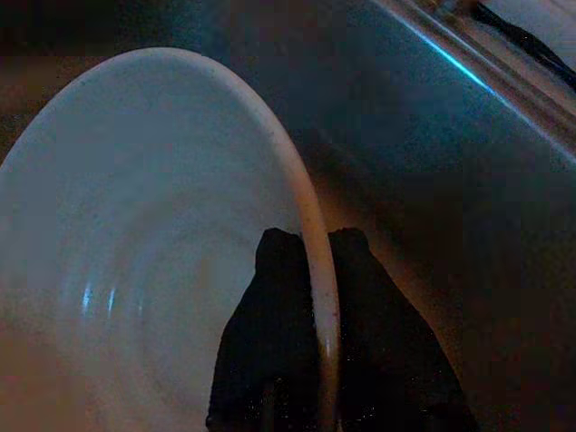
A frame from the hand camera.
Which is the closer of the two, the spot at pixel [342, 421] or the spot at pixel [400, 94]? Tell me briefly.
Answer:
the spot at pixel [342, 421]
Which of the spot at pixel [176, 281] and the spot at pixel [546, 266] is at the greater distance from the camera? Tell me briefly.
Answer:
The more distant is the spot at pixel [546, 266].
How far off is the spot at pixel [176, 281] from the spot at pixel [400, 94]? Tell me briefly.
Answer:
About 221mm.
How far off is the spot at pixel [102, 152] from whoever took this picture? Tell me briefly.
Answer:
The camera is 137mm from the spot at pixel [102, 152].
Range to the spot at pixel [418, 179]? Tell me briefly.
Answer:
Somewhere near 291mm.
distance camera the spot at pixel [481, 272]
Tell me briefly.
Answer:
About 275mm.
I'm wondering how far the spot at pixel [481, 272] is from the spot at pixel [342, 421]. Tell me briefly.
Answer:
The distance is about 252mm.
